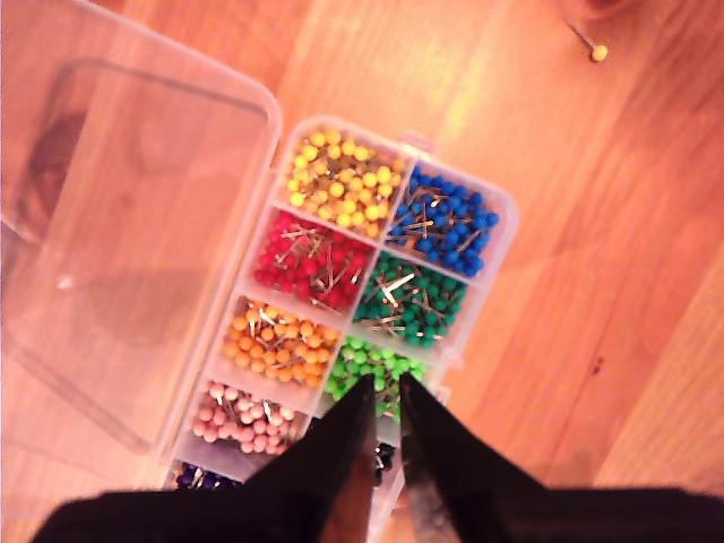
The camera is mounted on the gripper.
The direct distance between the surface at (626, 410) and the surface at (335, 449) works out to 4.5 inches.
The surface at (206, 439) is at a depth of 6.0 inches.
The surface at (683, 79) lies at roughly 5.8 inches from the camera.
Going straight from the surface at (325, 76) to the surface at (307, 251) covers 2.0 inches.
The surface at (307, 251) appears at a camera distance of 5.8 inches.
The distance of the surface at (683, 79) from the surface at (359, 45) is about 3.7 inches.
